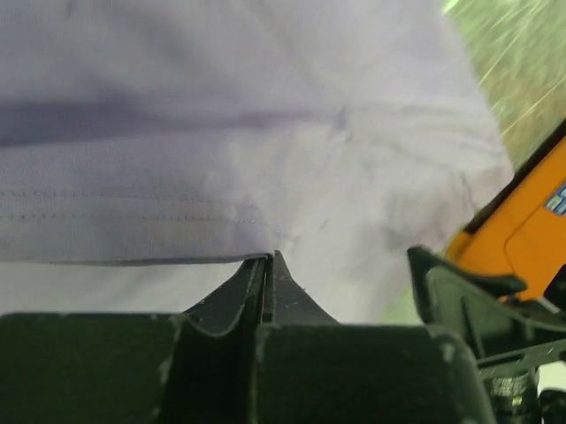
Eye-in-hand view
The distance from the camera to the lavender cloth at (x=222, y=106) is 168 mm.
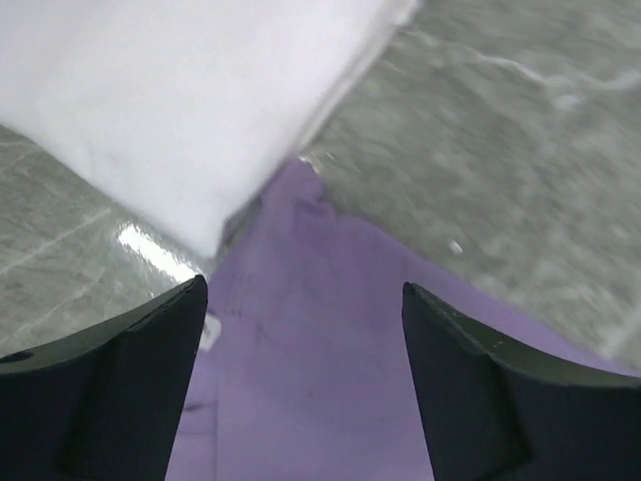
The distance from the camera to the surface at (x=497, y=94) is 252 mm.
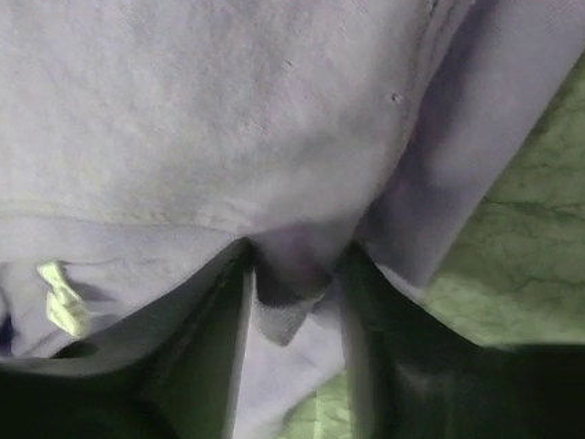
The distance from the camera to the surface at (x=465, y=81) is 106 mm.
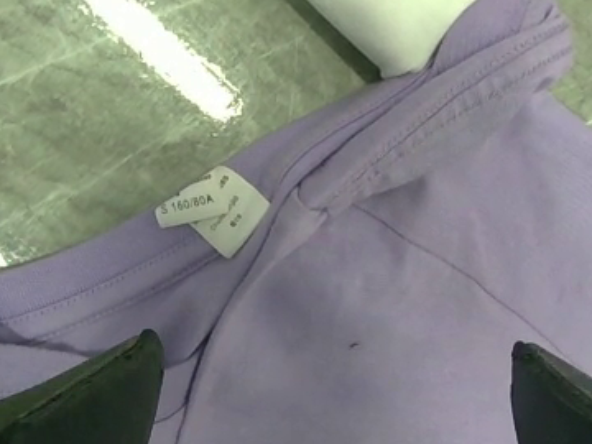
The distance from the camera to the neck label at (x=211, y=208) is 227 mm.
